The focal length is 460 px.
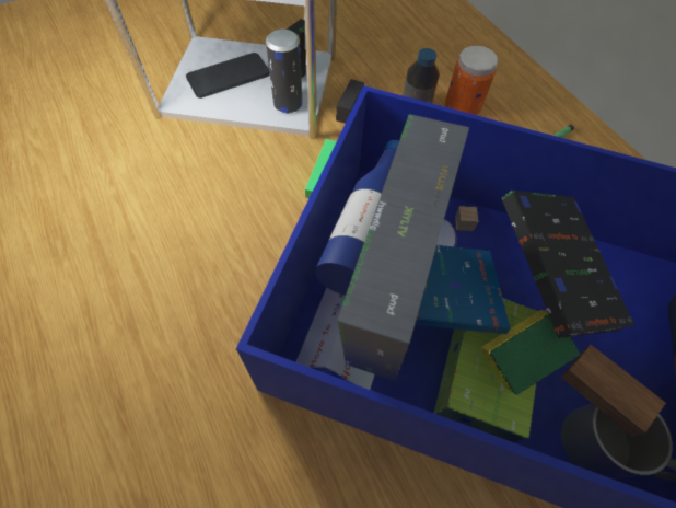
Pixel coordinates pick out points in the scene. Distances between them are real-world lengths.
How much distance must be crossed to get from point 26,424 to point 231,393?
25.0 cm

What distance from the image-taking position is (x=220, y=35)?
94.5cm

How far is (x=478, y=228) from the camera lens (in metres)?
0.721

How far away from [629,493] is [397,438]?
0.228 meters

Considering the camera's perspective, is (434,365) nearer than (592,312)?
No

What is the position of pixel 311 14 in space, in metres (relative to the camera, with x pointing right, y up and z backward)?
(-0.036, 0.318, -0.607)

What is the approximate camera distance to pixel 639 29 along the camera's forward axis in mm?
2306

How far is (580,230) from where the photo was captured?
57.7 centimetres

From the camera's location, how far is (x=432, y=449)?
514mm

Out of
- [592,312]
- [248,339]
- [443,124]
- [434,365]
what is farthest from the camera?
[434,365]

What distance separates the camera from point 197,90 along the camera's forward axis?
83.1 centimetres

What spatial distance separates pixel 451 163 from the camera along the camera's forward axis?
15.77 inches

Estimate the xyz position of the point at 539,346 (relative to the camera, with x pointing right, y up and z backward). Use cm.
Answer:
(22.4, -10.2, -50.8)

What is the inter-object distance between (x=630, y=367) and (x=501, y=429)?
0.234 meters

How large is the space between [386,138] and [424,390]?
366 millimetres

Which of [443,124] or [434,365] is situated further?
[434,365]

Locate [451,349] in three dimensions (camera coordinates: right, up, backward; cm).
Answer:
(14.9, -12.6, -60.3)

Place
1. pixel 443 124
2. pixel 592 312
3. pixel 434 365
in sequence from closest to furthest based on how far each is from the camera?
1. pixel 443 124
2. pixel 592 312
3. pixel 434 365

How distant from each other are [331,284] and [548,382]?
1.063 ft

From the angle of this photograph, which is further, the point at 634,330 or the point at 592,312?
the point at 634,330

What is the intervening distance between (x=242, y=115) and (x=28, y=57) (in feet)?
1.533

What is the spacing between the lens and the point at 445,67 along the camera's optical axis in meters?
0.914

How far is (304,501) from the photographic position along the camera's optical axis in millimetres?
528
